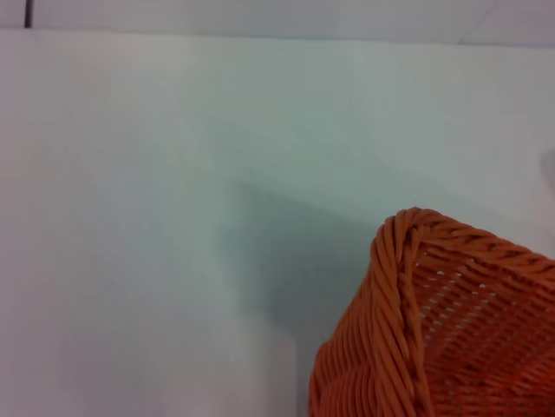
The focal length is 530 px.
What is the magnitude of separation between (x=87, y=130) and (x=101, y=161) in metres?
0.021

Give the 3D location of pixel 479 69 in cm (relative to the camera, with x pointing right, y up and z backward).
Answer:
(19.3, 13.1, -49.4)

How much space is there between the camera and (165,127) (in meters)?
0.335

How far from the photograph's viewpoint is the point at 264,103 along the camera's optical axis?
14.90 inches

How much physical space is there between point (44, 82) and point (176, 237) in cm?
12.0

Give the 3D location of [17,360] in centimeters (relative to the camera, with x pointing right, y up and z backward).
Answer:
(-11.6, -6.8, -24.4)

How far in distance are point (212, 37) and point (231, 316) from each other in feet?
0.684

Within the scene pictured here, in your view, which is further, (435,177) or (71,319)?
(435,177)

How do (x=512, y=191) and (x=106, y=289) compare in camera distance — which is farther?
(x=512, y=191)

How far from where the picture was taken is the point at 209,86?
366 millimetres

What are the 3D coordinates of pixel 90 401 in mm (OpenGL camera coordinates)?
(-83, -88, -246)

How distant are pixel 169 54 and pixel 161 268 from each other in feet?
0.521

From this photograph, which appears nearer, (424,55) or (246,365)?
(246,365)

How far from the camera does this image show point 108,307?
0.268m

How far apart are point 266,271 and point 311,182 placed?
0.265 feet

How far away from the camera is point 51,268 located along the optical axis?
267 millimetres

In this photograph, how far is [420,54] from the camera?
0.467 m

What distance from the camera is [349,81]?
0.421m

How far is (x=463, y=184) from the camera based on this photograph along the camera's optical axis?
417mm

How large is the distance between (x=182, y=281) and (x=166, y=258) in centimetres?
1.6

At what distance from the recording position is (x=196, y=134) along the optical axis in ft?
1.122
